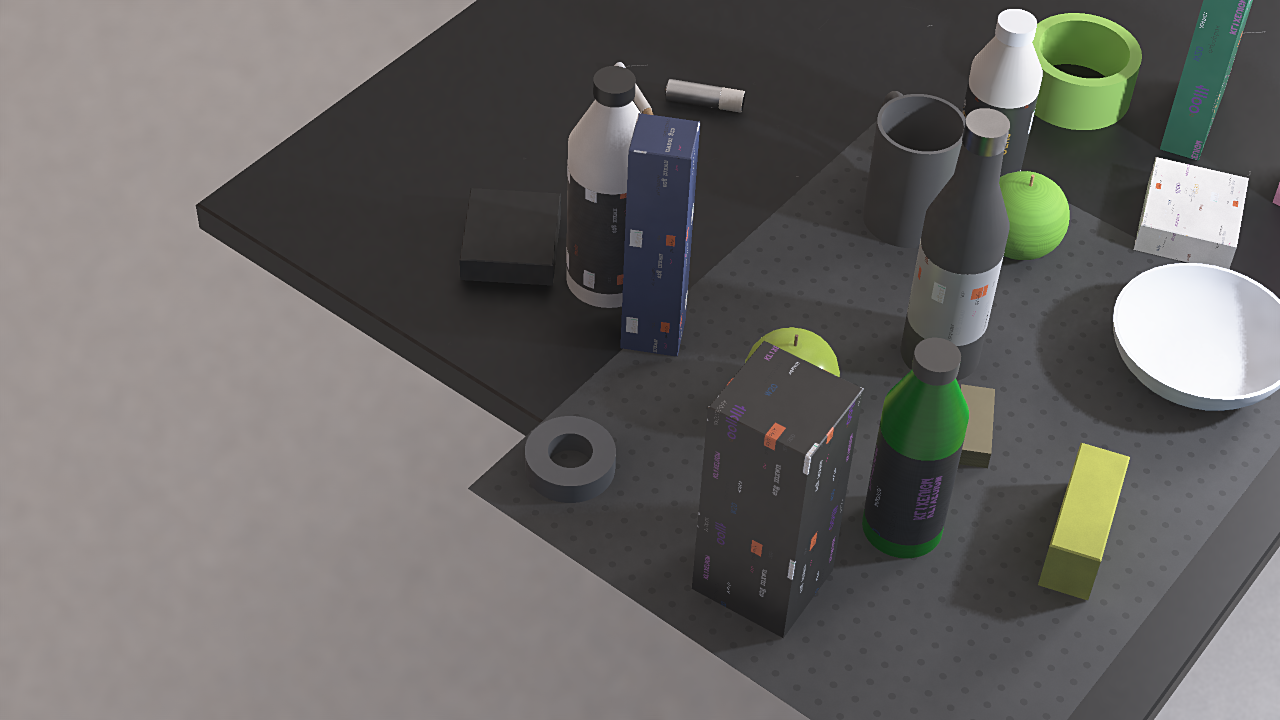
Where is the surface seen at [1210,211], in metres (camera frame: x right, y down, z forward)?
(0.452, -0.118, 1.665)

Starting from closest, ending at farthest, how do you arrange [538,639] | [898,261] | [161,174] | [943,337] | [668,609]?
[668,609], [943,337], [898,261], [538,639], [161,174]

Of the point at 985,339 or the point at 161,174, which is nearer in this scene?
the point at 985,339

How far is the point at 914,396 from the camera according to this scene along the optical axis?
136.0cm

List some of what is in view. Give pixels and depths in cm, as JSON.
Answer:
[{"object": "bottle", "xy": [962, 247], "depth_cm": 147.0}]

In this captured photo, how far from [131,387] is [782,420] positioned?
148.6cm

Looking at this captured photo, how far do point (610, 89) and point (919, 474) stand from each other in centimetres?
34.7

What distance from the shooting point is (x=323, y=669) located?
232.7 cm

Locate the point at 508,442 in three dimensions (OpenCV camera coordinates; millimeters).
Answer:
(-160, 100, 2554)

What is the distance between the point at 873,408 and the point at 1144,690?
0.291 metres

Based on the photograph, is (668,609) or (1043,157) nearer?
(668,609)

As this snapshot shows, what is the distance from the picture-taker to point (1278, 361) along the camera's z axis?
1.571 meters

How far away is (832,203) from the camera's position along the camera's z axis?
169.9cm

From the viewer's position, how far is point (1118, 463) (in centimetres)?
146.5

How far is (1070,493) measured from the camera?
144.5 cm

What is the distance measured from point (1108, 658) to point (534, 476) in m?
0.412

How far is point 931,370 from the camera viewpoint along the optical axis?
1338mm

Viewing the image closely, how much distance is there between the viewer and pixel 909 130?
1663 mm
